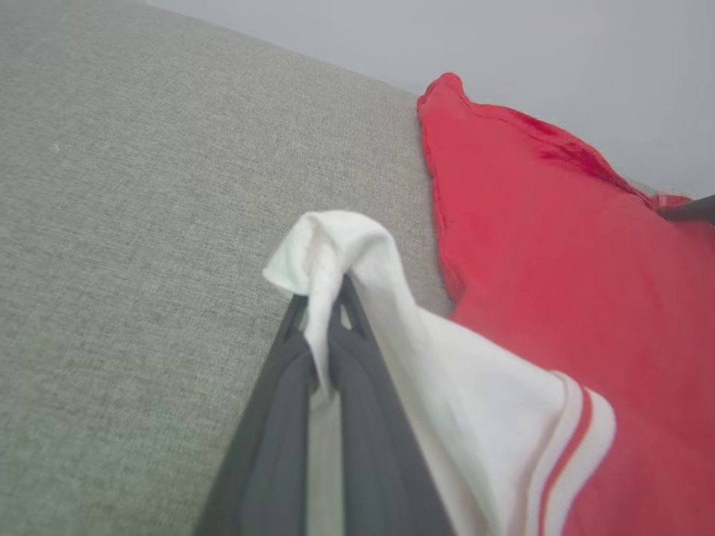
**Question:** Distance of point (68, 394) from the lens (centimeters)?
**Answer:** 10.9 cm

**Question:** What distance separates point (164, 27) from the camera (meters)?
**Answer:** 0.279 m

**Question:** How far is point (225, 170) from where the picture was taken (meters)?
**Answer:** 0.185 m

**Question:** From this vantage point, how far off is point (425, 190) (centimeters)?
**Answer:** 23.1 cm

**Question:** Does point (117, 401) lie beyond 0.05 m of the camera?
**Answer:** Yep

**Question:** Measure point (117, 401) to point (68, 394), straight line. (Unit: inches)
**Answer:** 0.6 in

